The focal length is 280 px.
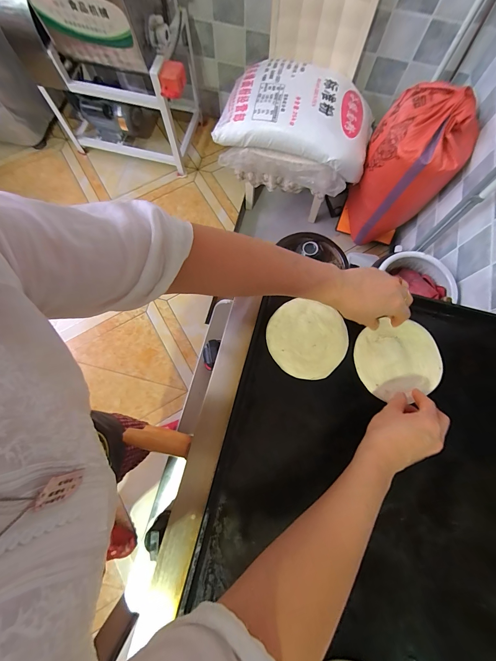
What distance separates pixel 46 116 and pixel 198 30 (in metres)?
0.871

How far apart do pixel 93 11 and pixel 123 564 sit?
6.653 ft

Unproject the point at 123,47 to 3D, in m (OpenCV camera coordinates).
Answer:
(-0.455, -1.033, 1.033)

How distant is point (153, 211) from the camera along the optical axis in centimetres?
27.7

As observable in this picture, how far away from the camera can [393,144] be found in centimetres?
105.3

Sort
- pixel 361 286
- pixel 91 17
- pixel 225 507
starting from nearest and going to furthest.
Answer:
pixel 361 286 < pixel 225 507 < pixel 91 17

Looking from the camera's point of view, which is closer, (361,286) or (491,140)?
(361,286)

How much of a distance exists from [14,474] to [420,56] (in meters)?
1.823

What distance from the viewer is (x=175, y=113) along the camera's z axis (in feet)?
5.265

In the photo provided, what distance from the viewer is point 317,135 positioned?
3.714 ft

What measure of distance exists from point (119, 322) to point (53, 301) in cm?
120.0

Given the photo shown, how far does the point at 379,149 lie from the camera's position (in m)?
1.109

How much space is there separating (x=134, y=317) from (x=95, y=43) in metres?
1.045

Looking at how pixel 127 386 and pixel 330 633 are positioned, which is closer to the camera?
pixel 330 633

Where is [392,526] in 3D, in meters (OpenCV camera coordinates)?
(0.201, 0.272, 0.397)

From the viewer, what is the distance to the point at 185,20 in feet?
3.990

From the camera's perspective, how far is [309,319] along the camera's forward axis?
457 millimetres

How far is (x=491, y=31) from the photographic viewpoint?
107.8 centimetres

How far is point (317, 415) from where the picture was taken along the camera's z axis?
1.456ft

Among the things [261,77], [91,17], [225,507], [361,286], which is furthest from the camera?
[261,77]

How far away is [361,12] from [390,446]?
1514 mm

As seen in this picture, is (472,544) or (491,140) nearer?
(472,544)

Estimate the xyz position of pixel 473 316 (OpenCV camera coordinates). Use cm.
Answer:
(38.2, -2.4, 47.9)
